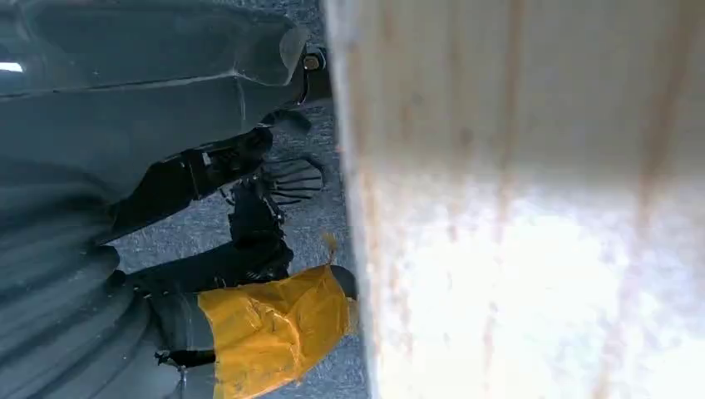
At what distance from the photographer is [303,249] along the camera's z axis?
658 millimetres

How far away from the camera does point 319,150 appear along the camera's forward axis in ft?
1.934

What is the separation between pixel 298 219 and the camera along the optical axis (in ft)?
2.083

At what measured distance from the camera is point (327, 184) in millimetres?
610

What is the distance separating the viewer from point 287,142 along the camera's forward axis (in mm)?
587

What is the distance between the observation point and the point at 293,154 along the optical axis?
1.947ft

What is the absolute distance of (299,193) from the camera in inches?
24.15

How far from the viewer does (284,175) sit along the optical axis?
0.604 metres

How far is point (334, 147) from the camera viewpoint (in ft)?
1.927
